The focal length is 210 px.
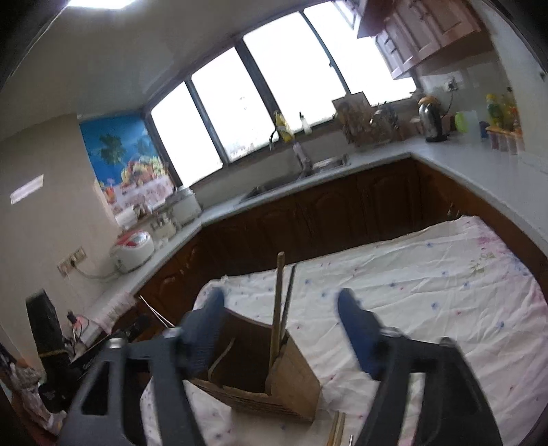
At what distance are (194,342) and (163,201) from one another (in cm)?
224.1

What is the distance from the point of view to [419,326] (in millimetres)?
242

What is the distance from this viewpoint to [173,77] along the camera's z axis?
1.52 metres

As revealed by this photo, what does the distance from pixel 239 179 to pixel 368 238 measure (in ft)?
4.09

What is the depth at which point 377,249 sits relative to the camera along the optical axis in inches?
16.99

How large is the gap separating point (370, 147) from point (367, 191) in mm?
438

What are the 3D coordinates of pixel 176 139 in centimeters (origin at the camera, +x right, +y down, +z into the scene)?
(-111.8, -103.8, 195.1)

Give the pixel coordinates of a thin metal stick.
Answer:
(289, 294)

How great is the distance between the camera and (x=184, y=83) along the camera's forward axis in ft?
5.21

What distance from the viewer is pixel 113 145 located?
1425 millimetres

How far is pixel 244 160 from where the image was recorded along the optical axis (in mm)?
1793

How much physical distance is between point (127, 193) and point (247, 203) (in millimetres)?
1239

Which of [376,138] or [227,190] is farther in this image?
[227,190]

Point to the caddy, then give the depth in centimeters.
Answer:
(294, 381), 18.0 centimeters

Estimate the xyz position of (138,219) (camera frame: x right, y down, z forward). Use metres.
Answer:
(-1.208, -0.128, 1.533)

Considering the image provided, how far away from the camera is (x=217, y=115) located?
1.75 m

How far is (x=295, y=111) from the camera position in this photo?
1.57m

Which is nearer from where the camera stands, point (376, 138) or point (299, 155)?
point (376, 138)

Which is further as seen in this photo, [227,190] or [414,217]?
[227,190]
